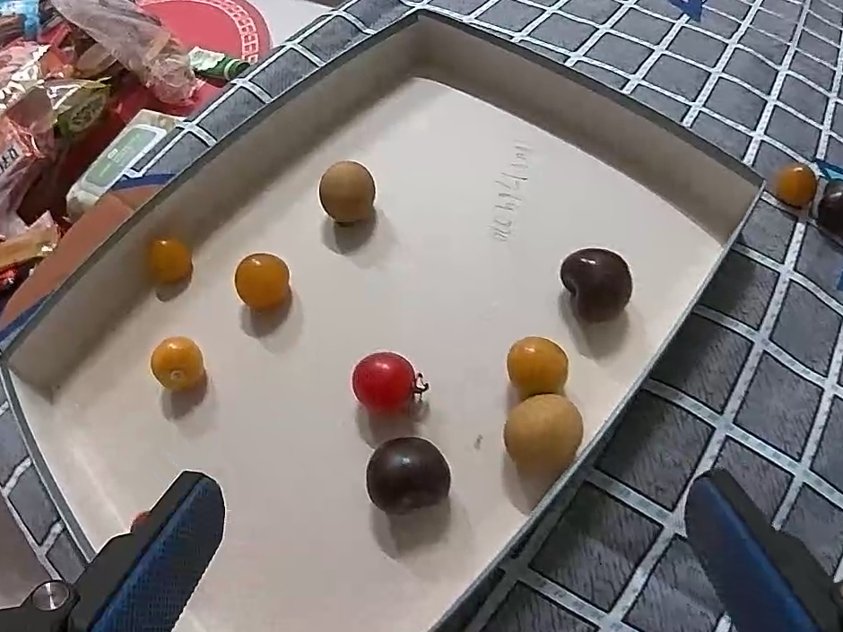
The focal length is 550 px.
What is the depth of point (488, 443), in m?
0.196
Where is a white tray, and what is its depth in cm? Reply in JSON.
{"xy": [503, 162], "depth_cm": 25.8}
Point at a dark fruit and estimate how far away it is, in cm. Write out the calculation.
Pixel: (409, 474)
Edges: (366, 486), (446, 461)
Size in pixels = √((446 - 366)² + (486 - 461)²) = 84 px
Real size ≈ 2.7 cm
Depth = focal length × real size / size in pixels = 550 × 2.7 / 84 = 17.7 cm
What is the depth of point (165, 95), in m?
0.583
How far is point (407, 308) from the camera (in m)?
0.223
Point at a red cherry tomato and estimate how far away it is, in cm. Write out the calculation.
Pixel: (384, 381)
Edges: (358, 400), (411, 364)
Size in pixels = √((411 - 358)² + (400 - 364)²) = 64 px
Real size ≈ 2.3 cm
Depth = focal length × real size / size in pixels = 550 × 2.3 / 64 = 19.8 cm
